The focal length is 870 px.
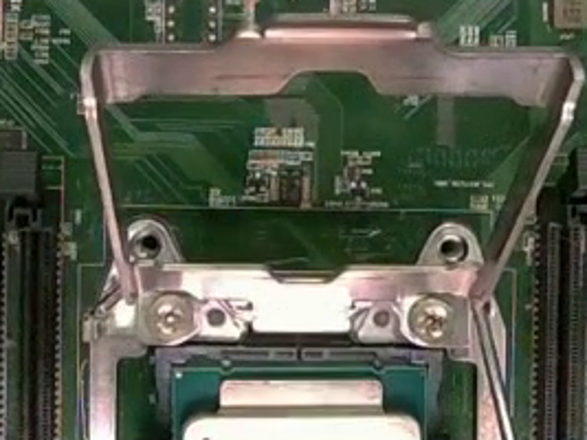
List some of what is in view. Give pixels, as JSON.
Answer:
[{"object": "cover", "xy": [209, 58]}]

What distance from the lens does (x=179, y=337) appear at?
15.5 cm

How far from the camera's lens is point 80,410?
15.8 centimetres

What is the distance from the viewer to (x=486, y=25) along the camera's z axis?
161 mm

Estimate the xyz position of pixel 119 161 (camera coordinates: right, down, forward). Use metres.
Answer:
(-0.032, -0.011, 0.157)

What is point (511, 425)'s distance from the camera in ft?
0.532

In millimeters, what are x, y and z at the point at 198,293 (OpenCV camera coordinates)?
(-17, 13, 155)

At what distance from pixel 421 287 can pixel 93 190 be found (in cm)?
6.1

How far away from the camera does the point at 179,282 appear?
0.155 meters

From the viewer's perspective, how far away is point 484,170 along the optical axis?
0.162m

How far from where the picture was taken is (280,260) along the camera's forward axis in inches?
6.30

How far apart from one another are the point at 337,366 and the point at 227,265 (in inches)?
1.05

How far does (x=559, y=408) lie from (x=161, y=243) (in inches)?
3.08

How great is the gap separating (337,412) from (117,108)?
0.220 feet

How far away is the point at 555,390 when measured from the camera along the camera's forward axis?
0.162 meters
